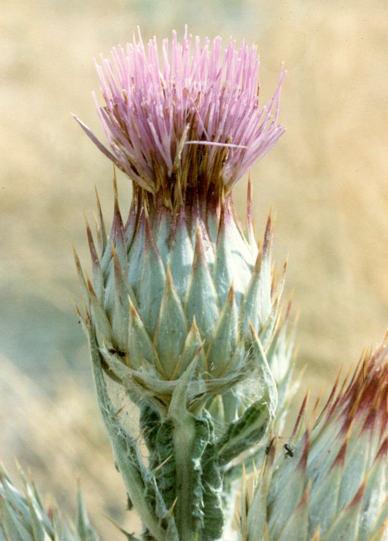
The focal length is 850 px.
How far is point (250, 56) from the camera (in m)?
0.178
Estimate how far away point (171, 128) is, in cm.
16.9
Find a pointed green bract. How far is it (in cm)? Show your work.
Location: (201, 294)
Edges: (197, 227), (206, 345)
Size in the image = sqrt((206 - 197)**2 + (345 - 227)**2) = 118 px
Actual size ~ 2.3 cm
Depth = focal length * actual size / size in the image = 850 * 2.3 / 118 = 16.6 cm
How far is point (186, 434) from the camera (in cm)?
17.6
